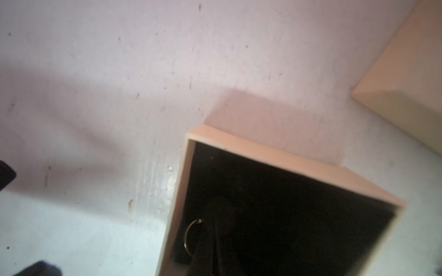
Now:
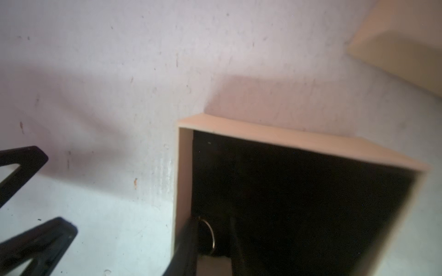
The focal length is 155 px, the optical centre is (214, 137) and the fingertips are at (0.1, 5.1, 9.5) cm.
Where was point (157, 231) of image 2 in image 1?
[150, 257]
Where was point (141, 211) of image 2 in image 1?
[134, 235]
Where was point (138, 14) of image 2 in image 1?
[151, 31]
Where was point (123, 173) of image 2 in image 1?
[115, 194]
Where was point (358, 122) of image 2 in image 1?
[355, 157]
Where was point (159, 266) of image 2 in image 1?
out of view
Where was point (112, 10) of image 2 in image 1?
[122, 21]
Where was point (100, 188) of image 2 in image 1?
[85, 209]
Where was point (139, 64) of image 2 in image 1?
[147, 81]
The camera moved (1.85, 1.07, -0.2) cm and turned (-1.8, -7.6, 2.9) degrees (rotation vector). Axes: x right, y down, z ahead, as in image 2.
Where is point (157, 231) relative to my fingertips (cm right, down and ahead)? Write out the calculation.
Match in image 1: (150, 257)
Lens distortion: small
With the camera's turn undone = (150, 257) rotated by (1.8, 7.6, -2.9) degrees = (180, 247)
Shift in x = 180 − 157 = 23 px
Pixels from centre = 180 − 214 = -34 px
Depth = (focal length × move right − pixels from centre × move ahead) ÷ shift = (155 × 1.85 − (-34) × (-0.2)) ÷ 23 = (286.75 − 6.8) ÷ 23 = 279.95 ÷ 23 = 12.2 cm
Right of the camera ≈ -4.5 cm
Down from the camera ≈ 6.9 cm
Offset = (right, down, depth) − fingertips = (-4.5, 6.9, 12.2) − (0.1, 5.1, 9.5) = (-4.6, 1.8, 2.7) cm
Is that point where the fingertips would close? no
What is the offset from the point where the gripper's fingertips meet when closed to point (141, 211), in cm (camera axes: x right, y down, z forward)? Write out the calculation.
Match in image 1: (134, 235)
Lens distortion: small
With the camera's turn undone = (134, 235) rotated by (1.8, 7.6, -2.9) degrees = (164, 226)
Shift in x = 164 − 141 = 23 px
Pixels from centre = 164 − 214 = -50 px
Depth = (focal length × move right − pixels from centre × move ahead) ÷ shift = (155 × 1.85 − (-50) × (-0.2)) ÷ 23 = (286.75 − 10) ÷ 23 = 276.75 ÷ 23 = 12.0 cm
Right of the camera ≈ -5.7 cm
Down from the camera ≈ 5.3 cm
Offset = (right, down, depth) − fingertips = (-5.7, 5.3, 12.0) − (0.1, 5.1, 9.5) = (-5.8, 0.2, 2.5) cm
Is that point where the fingertips would close? no
